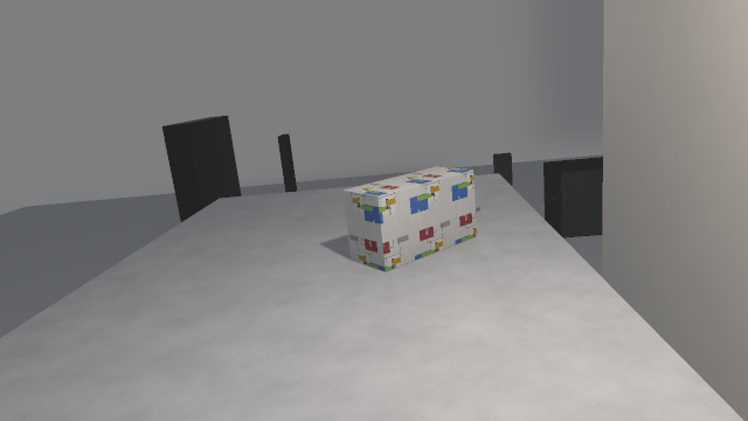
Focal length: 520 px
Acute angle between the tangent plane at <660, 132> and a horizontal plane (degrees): 90
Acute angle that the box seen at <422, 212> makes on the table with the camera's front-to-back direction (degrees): 53
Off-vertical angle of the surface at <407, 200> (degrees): 0
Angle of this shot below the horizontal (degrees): 14
